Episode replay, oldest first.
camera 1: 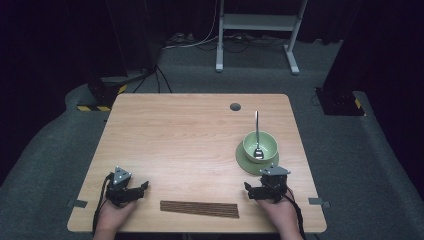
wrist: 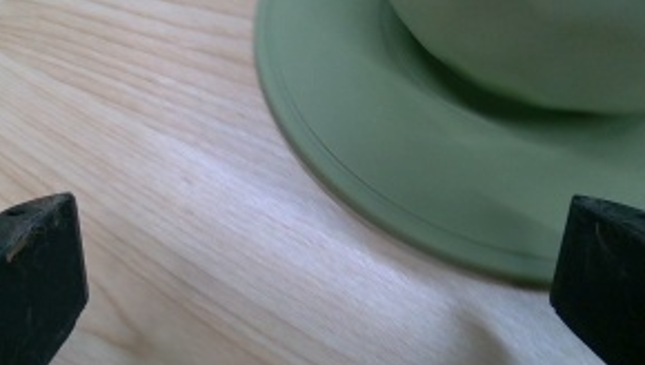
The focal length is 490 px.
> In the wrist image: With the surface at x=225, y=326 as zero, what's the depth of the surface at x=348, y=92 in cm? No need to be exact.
about 3 cm
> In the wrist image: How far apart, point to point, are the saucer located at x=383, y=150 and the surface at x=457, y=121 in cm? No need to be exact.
about 2 cm
